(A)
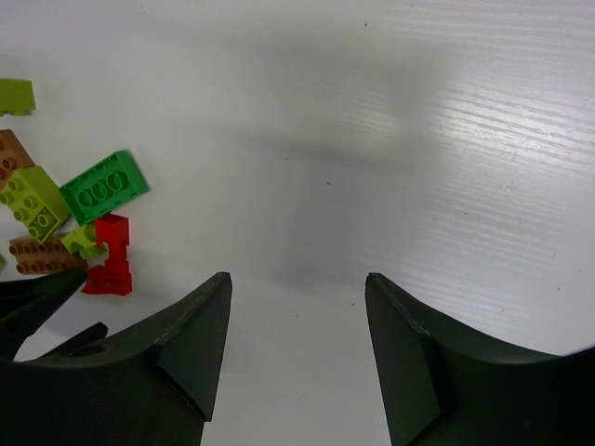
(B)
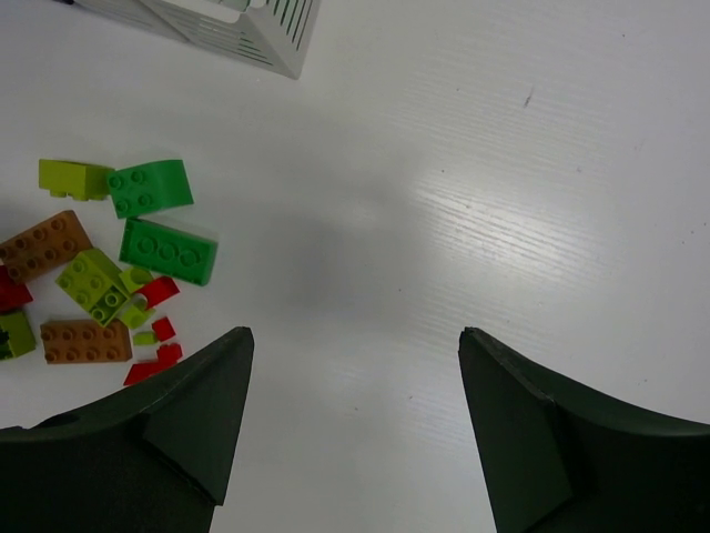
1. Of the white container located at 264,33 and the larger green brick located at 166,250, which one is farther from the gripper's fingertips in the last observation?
the larger green brick
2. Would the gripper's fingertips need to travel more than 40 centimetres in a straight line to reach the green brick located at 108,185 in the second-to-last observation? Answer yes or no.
no
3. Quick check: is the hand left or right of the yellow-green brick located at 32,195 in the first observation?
right
